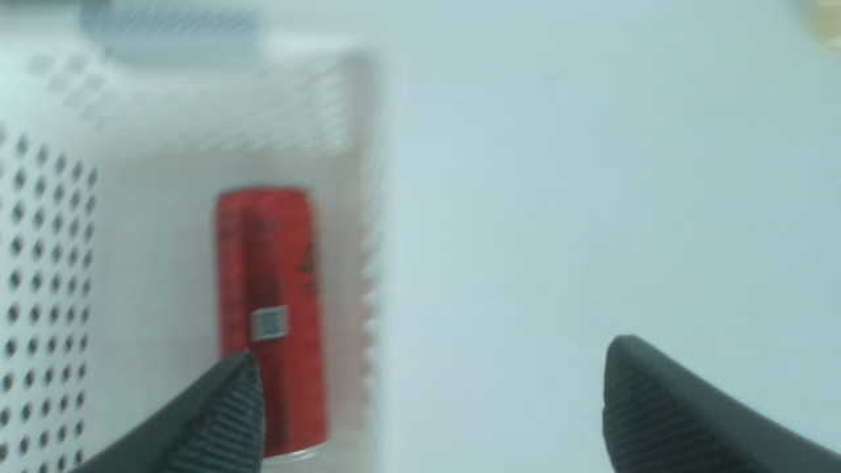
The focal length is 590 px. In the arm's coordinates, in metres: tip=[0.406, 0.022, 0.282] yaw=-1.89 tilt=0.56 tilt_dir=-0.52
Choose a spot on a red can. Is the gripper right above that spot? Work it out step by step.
Red can: pixel (270, 313)
Spot straight below the gripper: (381, 363)
Error right in the picture ≈ -0.057 m
Error up in the picture ≈ 0.028 m
Picture right, in the arm's axes = (cos(yaw), sin(yaw)) = (cos(-1.89), sin(-1.89)) = (-0.314, -0.949)
Picture up, in the arm's axes = (-sin(yaw), cos(yaw)) = (0.949, -0.314)
Move = error right · picture right + error up · picture up = -0.057 · (-0.314, -0.949) + 0.028 · (0.949, -0.314) = (0.044, 0.045) m
New position = tip + move = (0.406, 0.022) + (0.044, 0.045) = (0.450, 0.067) m
Distance to move = √(0.044² + 0.045²) = 0.063 m
Lined up (within 0.02 m)? 0.063 ≥ 0.02, so no
